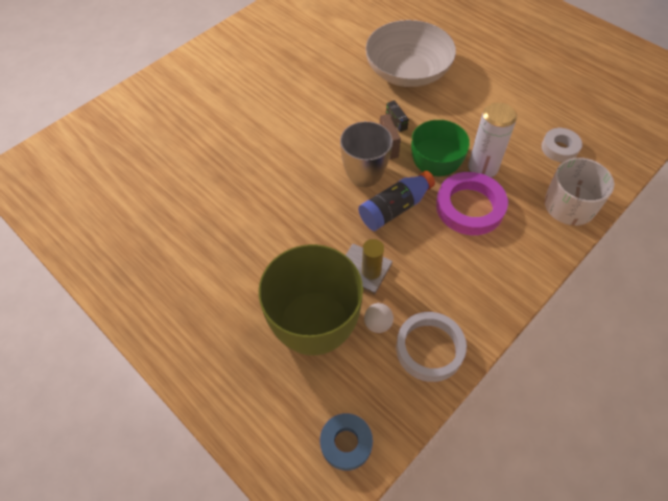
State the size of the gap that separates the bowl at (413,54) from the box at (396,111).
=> 0.036 m
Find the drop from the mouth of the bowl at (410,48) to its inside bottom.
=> 0.051 m
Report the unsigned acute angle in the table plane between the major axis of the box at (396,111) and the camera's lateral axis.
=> 65 deg
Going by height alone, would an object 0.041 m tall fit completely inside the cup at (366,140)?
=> yes
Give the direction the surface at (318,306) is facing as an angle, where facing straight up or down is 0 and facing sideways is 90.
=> 0 deg
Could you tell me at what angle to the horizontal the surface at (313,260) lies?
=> 86 deg
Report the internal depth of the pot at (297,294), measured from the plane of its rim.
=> 0.109 m
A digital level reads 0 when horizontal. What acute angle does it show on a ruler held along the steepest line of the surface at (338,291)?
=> 72 deg
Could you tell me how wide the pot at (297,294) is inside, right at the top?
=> 0.135 m
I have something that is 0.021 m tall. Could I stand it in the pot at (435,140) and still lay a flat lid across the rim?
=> yes
